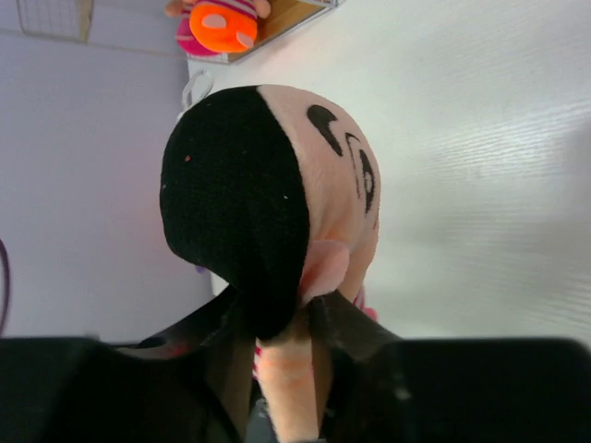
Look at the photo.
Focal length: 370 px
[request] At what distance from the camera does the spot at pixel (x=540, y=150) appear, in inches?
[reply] 10 inches
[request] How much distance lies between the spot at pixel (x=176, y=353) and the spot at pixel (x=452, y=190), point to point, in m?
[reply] 0.31 metres
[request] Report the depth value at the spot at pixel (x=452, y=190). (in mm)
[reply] 323 millimetres
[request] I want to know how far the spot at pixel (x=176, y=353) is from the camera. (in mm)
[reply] 63 millimetres
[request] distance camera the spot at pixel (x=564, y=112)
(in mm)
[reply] 243 millimetres
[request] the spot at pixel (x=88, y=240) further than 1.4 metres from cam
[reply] no
